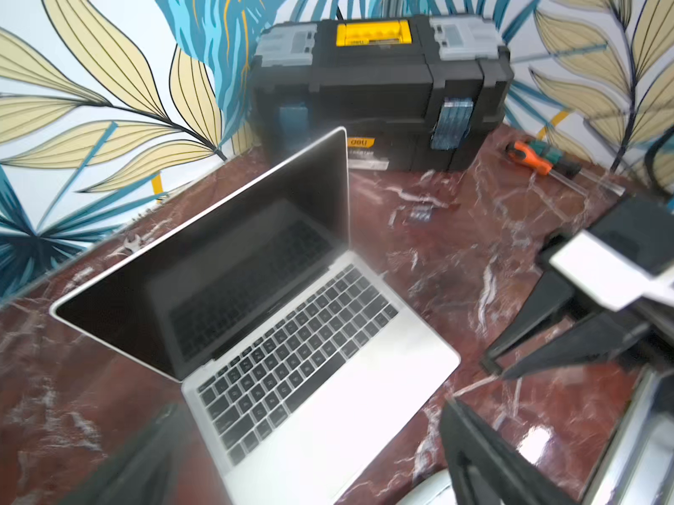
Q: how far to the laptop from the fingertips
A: 29.6 centimetres.
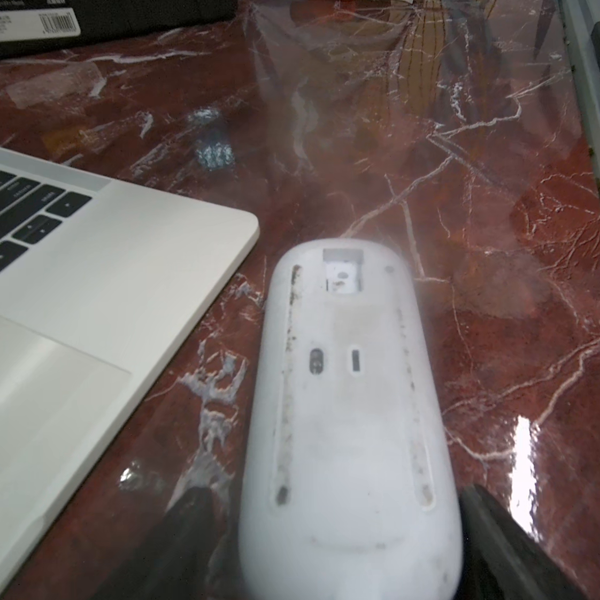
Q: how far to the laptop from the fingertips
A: 15.3 centimetres.
